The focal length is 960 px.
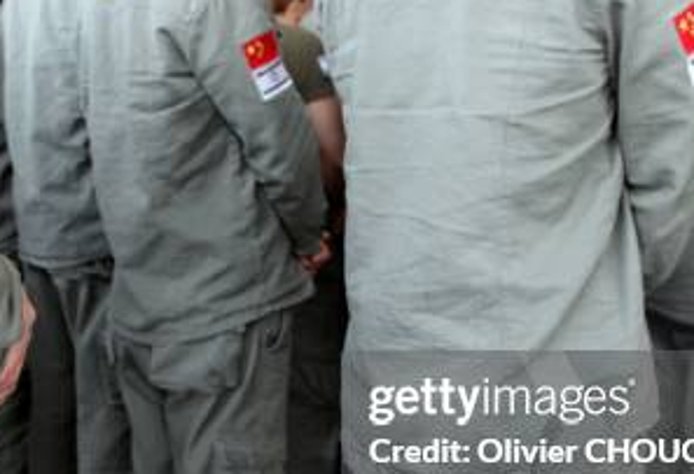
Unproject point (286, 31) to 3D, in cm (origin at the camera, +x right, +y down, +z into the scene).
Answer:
(-16, -52, 242)

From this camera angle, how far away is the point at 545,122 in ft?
3.97

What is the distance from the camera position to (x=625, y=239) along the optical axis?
4.27 feet

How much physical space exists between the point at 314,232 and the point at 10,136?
81cm

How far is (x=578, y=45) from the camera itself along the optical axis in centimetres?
120

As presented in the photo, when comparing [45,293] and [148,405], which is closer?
[148,405]

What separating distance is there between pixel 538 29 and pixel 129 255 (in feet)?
2.90

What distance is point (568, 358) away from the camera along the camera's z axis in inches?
49.8

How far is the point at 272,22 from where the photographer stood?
5.60 ft

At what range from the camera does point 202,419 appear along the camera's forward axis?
1.73 meters

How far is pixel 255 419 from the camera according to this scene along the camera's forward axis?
175cm

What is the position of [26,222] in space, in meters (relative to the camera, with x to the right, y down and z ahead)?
(-0.73, -0.03, 2.12)

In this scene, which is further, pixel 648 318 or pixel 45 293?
pixel 45 293

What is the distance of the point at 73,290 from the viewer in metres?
2.12

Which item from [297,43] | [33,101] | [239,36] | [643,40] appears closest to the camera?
[643,40]

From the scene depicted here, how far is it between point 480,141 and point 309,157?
0.57 m

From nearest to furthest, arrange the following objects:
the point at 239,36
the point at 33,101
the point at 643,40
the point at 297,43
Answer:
1. the point at 643,40
2. the point at 239,36
3. the point at 33,101
4. the point at 297,43

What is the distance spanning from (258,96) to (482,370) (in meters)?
0.65

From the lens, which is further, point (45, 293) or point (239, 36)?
point (45, 293)

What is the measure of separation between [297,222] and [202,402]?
0.38m

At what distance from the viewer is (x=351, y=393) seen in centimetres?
144

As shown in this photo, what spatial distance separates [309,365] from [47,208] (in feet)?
2.94

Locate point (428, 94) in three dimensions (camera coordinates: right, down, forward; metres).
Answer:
(0.10, -0.18, 1.25)
